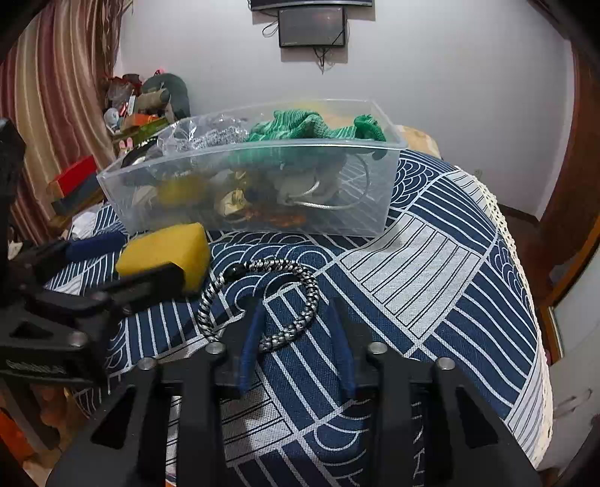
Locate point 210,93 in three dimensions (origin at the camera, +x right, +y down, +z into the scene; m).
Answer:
(-0.592, -1.109, 1.312)

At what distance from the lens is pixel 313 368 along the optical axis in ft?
0.33

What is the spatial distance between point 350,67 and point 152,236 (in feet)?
4.79

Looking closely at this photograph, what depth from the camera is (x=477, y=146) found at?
3.572ft

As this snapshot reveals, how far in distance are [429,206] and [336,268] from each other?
92mm

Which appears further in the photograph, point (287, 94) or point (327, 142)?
point (287, 94)

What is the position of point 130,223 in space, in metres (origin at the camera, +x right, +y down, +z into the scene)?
(-0.168, -0.026, 0.195)

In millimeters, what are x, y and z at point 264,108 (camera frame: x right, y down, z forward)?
(-34, -167, 239)

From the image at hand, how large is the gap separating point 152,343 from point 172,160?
0.388ft

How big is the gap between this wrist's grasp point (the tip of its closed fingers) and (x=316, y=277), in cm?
2.5

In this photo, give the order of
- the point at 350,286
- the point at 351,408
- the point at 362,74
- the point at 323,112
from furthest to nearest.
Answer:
the point at 362,74 > the point at 323,112 > the point at 350,286 > the point at 351,408

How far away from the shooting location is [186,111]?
52.47 inches

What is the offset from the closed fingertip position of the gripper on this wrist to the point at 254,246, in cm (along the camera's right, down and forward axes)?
(-2.8, -3.8, 3.0)

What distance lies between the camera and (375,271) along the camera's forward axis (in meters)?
0.14

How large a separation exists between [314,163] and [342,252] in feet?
0.19

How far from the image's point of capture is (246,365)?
74 mm

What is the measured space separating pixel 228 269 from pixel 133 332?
81mm

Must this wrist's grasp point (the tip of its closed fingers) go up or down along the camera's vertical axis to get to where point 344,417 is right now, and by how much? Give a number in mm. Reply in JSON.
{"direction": "down", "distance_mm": 38}

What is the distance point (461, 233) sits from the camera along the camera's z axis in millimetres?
133

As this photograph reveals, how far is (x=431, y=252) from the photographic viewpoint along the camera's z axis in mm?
133

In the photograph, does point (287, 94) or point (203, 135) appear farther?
point (287, 94)

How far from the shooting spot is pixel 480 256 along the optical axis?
115mm

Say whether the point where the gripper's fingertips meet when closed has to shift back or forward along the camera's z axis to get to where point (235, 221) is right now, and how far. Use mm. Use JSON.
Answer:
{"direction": "forward", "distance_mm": 40}

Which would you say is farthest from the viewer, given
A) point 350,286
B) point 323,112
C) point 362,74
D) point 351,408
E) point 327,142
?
point 362,74

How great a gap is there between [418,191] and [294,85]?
142.3 cm

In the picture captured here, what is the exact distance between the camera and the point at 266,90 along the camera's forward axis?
1252 mm

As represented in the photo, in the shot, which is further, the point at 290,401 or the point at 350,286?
the point at 350,286
